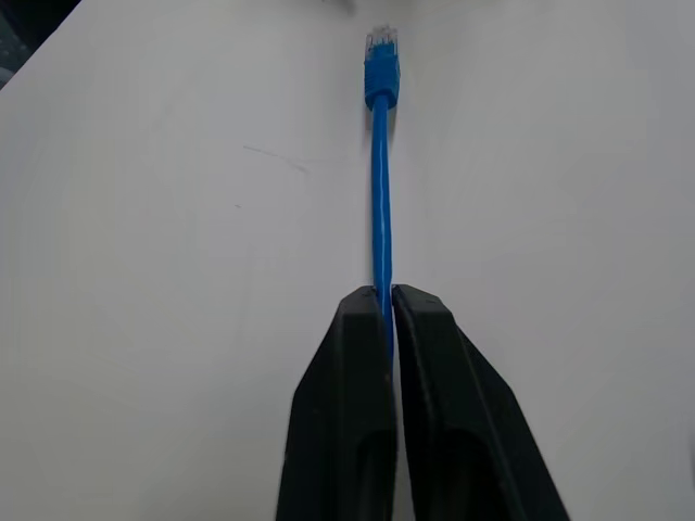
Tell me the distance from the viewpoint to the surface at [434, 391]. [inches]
I'd say 2.5 inches.
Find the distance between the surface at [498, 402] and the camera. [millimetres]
Maybe 64 millimetres.
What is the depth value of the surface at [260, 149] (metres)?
It's about 0.148 metres away.
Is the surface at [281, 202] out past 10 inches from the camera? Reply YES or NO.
NO
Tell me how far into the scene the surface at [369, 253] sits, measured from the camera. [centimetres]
The surface at [369, 253] sits about 13.2 centimetres away.
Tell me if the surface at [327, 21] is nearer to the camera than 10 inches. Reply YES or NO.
YES
